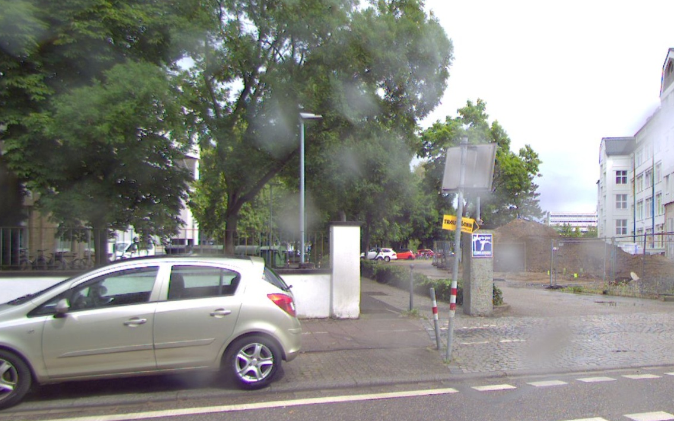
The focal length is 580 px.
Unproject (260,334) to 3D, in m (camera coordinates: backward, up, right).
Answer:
(-6.77, -1.36, -0.84)

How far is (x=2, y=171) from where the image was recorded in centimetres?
2187

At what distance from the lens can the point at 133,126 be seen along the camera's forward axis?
55.8ft

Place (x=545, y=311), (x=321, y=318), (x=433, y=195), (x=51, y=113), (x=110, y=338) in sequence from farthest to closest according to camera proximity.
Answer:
(x=433, y=195), (x=51, y=113), (x=545, y=311), (x=321, y=318), (x=110, y=338)

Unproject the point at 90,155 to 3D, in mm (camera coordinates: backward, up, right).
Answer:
(-18896, 1570, -7246)

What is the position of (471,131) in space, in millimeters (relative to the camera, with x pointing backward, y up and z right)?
(-39948, 5275, 9374)

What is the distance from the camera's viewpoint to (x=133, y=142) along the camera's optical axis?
17432 millimetres

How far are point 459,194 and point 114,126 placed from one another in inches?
460

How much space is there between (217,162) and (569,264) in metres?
26.1

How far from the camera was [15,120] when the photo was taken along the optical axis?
18.8m

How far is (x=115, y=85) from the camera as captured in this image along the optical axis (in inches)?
664

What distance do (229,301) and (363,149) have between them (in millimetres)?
11349

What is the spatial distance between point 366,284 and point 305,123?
551 cm

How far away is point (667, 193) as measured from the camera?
53363 millimetres

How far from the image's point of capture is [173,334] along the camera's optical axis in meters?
6.59

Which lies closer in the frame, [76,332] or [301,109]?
[76,332]

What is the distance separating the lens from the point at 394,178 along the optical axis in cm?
1962

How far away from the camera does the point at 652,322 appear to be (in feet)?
37.0

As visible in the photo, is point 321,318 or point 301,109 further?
point 301,109

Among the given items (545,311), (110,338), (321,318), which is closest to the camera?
(110,338)

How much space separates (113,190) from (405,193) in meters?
9.88

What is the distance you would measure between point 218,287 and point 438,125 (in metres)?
37.7

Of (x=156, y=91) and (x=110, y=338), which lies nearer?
(x=110, y=338)
